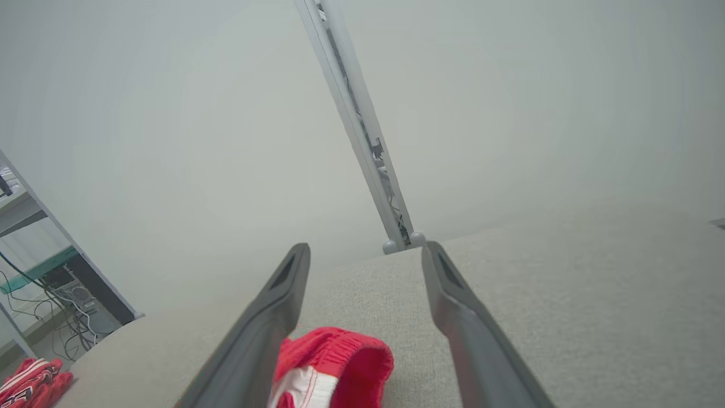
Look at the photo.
How far back from the lens is the spot at (666,85)? Round it.
50 cm
How far back from the lens is the spot at (154,392)? Round it.
34 cm
How far back from the lens is the spot at (156,395)? Round it.
33 cm
